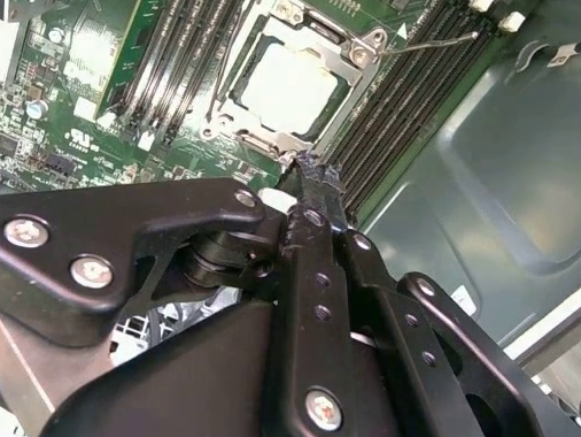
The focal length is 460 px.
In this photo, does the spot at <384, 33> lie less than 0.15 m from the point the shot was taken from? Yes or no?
no
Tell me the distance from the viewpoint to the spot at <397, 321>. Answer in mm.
around 91 mm
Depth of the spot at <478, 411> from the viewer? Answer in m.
around 0.10 m
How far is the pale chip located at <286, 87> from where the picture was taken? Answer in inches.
around 10 in
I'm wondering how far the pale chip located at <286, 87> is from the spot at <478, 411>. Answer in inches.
around 8 in
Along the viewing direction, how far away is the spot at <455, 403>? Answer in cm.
around 8 cm
